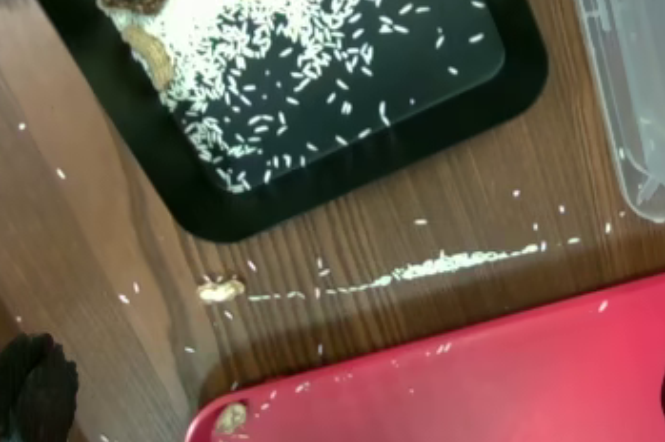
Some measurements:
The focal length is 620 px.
Prompt: lateral offset of the black tray at pixel (328, 90) from the gripper fingers?
Response: Left by 1.9cm.

Prompt: What's the approach distance from the fingertips to the black tray at pixel (328, 90)?
Response: Approx. 22.2cm.

